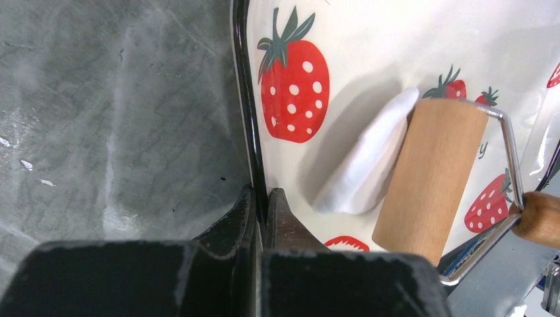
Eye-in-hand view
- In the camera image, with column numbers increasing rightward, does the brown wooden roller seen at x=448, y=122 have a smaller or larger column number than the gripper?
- larger
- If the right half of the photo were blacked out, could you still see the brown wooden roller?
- no
